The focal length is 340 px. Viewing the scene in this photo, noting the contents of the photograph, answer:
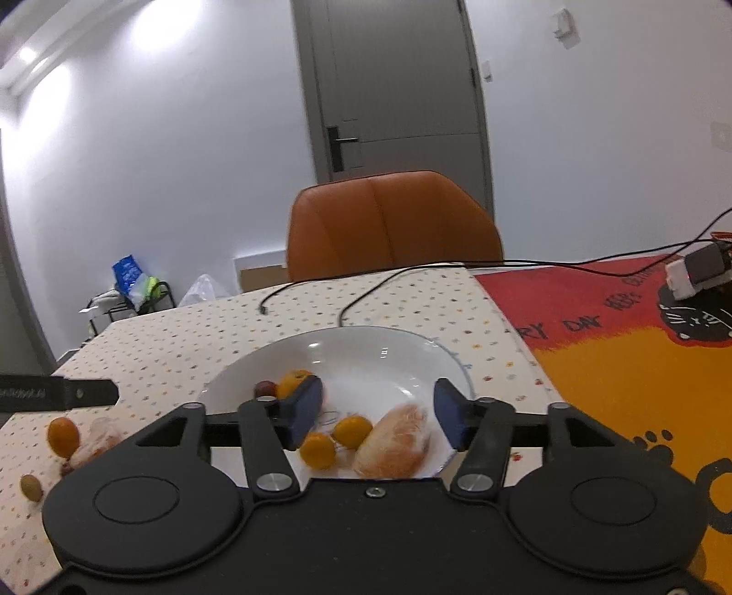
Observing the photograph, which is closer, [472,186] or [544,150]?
[544,150]

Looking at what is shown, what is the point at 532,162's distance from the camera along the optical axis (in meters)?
1.20

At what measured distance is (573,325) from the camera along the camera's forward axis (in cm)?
34.6

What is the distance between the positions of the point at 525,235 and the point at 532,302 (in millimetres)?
1136

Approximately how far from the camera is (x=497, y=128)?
4.673 ft

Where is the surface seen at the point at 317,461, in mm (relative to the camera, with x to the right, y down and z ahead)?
(-39, 105, 208)

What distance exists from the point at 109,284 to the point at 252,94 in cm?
153.0

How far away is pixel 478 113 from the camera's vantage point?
152.6cm

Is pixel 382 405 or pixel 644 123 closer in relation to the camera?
pixel 382 405

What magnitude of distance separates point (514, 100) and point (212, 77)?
1516 millimetres

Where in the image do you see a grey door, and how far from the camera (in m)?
(393, 87), 1.472 m

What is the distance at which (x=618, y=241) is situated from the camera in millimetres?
767

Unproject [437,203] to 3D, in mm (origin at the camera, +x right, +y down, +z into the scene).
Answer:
(140, -225, 747)

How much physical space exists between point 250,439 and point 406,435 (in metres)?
0.15

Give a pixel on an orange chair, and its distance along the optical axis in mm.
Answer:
(393,224), 749 mm

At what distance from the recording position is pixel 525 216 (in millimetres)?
1369

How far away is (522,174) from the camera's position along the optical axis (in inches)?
51.47

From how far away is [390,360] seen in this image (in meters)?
0.29

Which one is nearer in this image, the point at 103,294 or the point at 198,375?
the point at 198,375
